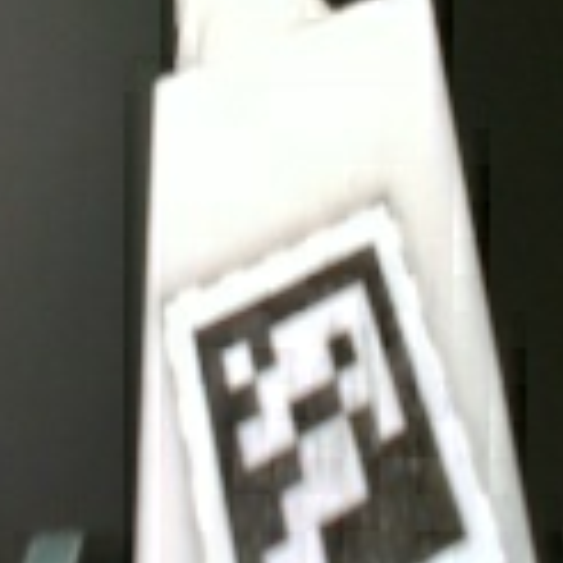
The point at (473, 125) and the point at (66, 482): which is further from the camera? The point at (473, 125)
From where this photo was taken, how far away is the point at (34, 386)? Roughly 160 mm
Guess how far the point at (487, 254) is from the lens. Roughly 213 mm
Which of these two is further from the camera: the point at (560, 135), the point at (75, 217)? The point at (560, 135)
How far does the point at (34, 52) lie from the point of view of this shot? Roughly 198 mm
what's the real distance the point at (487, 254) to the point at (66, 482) Roughly 125 mm
